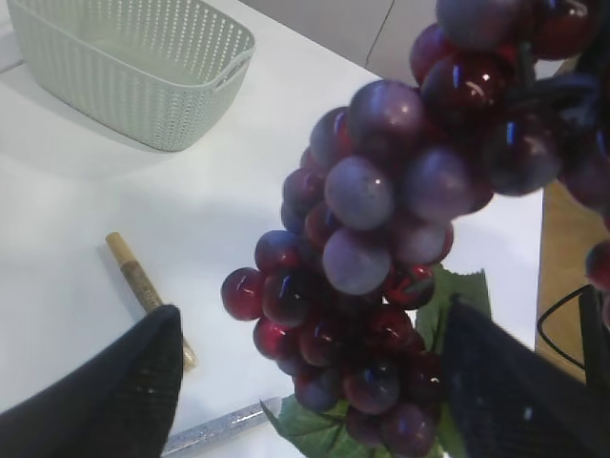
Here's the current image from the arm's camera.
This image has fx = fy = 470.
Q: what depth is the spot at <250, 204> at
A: Around 46.4 cm.
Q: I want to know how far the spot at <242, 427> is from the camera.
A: It's about 32.2 cm away.
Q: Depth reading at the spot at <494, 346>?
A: It's roughly 9.5 cm from the lens.
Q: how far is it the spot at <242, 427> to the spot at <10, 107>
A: Roughly 36.4 cm in a straight line.
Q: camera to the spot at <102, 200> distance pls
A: Its depth is about 41.3 cm.
